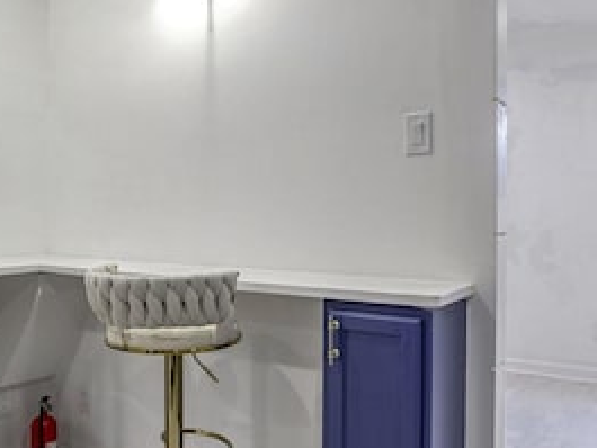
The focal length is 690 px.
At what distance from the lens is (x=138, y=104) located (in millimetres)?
2838

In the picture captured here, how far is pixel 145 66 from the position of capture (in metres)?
2.82

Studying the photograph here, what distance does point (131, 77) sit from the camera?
2.85 metres

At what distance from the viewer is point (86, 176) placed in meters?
2.97

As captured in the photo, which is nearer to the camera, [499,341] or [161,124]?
[499,341]

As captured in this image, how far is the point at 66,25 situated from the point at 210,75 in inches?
33.8

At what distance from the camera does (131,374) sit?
284 cm

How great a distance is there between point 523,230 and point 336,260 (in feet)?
10.7

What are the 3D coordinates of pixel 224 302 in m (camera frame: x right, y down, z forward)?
(-0.22, 0.23, 1.96)

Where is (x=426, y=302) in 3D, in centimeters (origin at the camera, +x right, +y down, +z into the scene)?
(32, 20, 184)

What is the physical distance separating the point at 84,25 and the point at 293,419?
1.90m

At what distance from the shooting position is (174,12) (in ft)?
9.00

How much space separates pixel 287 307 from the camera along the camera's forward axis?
2468mm

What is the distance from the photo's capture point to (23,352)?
280cm

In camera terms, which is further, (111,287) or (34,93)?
(34,93)

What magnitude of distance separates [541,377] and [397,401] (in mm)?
3628

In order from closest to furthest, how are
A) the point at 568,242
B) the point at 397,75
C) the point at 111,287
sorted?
the point at 111,287, the point at 397,75, the point at 568,242

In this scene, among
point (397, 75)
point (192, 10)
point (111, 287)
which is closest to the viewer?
point (111, 287)

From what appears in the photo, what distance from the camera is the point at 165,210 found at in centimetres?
277

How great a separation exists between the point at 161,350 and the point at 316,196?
84 cm

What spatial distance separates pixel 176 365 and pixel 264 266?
571 mm

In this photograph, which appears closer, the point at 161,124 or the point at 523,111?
the point at 161,124

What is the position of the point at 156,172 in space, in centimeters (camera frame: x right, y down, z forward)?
(-59, -21, 279)
